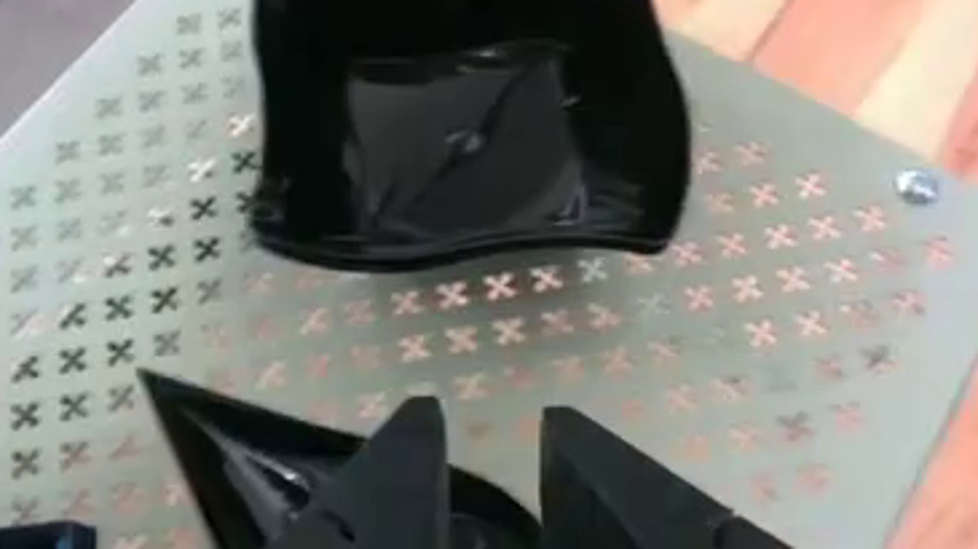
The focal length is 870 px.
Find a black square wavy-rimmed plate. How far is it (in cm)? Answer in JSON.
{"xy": [462, 81], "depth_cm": 21.9}
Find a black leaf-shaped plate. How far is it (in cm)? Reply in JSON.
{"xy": [258, 469], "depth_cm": 17.2}
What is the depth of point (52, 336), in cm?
20.5
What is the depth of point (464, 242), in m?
0.169
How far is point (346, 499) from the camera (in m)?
0.077
